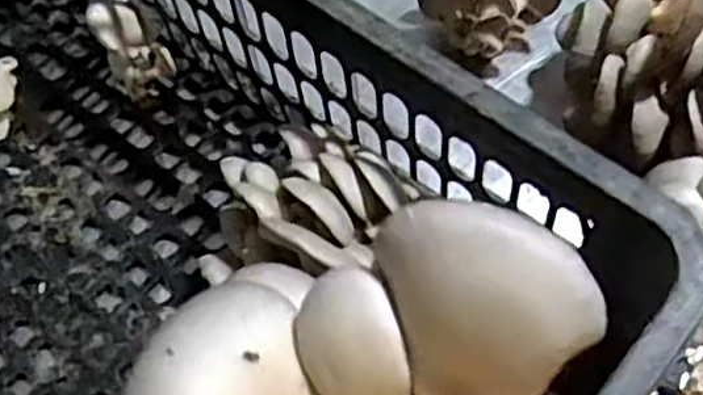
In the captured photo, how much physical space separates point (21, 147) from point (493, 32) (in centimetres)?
33.1

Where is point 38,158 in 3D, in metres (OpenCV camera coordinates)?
(-0.211, -0.026, 0.590)

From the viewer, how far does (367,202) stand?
43.6cm

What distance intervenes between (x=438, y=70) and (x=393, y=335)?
0.740ft

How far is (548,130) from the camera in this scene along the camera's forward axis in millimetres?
369

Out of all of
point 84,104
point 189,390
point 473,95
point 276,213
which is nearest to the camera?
point 189,390

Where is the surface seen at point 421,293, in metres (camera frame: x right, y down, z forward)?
(0.016, 0.021, 0.186)

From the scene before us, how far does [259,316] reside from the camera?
20.3 centimetres

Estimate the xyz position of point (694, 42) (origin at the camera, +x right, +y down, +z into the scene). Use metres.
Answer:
(0.192, -0.087, 0.461)

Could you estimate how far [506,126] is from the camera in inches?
14.77

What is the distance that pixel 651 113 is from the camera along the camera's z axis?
48.5 centimetres

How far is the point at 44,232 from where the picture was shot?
22.07 inches

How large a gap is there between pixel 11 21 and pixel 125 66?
4.60 inches

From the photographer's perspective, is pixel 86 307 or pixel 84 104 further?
pixel 84 104

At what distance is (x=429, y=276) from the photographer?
18.4 cm

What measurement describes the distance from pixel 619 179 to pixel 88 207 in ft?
1.176

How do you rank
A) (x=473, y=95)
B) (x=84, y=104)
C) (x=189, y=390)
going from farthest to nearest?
(x=84, y=104) → (x=473, y=95) → (x=189, y=390)

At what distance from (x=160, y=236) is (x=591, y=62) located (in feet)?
0.958

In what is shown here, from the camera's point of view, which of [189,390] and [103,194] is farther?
[103,194]

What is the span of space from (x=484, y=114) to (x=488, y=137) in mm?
14

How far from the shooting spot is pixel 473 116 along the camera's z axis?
15.21 inches

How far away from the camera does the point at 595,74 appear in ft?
1.636
